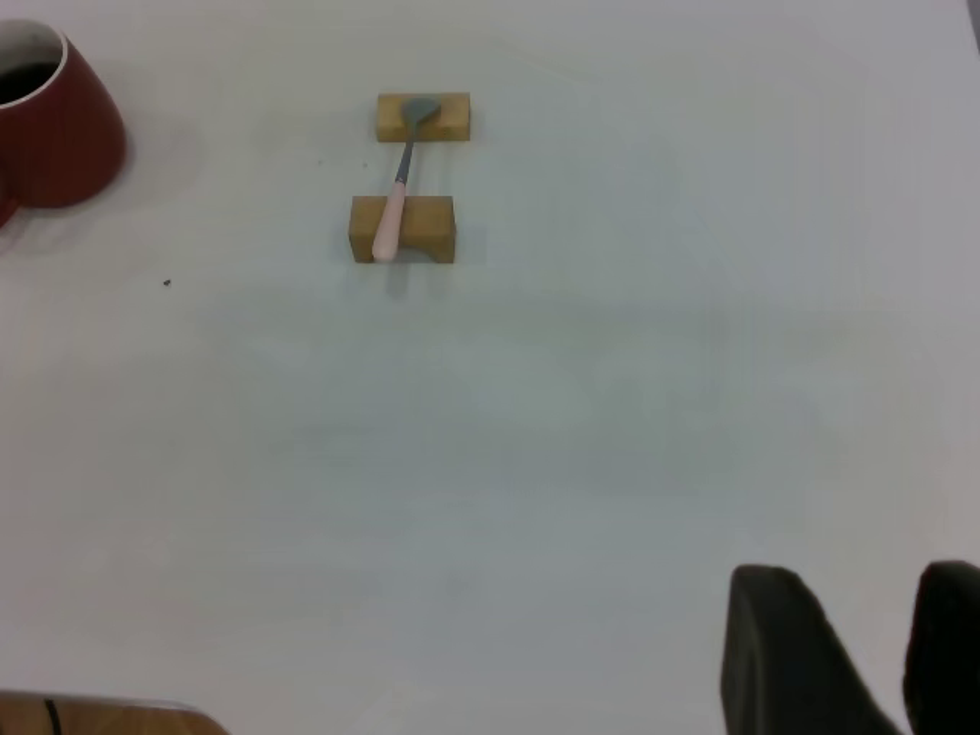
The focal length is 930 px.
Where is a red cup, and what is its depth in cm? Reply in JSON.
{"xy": [52, 115], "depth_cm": 55.0}
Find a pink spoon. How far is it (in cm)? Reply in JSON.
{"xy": [392, 215], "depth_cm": 53.9}
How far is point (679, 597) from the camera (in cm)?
46.5
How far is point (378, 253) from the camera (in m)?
0.523
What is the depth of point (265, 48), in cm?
65.9
